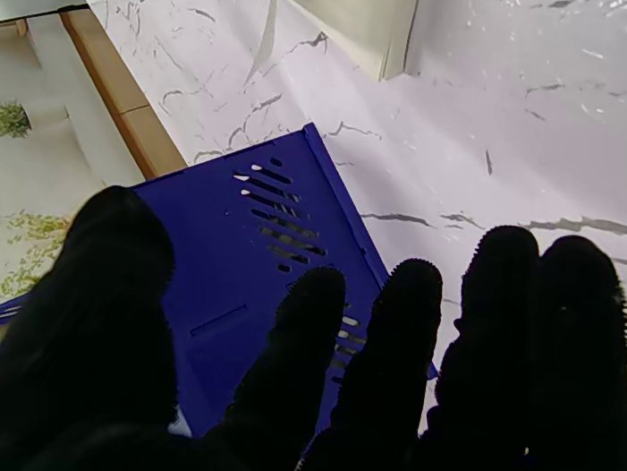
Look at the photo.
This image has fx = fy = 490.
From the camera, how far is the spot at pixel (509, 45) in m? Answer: roughly 0.148 m
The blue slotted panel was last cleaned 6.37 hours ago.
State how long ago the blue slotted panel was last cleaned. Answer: 6.37 hours ago
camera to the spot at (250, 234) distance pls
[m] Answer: roughly 0.259 m
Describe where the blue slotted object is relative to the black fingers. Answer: The blue slotted object is behind the black fingers, partly hidden by them.
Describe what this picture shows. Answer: Black gripper fingers reach in front of a blue slotted panel, with a white marble-patterned surface behind it and a picture of plants and a wooden edge at the left.
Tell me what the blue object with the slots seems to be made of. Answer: It seems to be made of plastic.
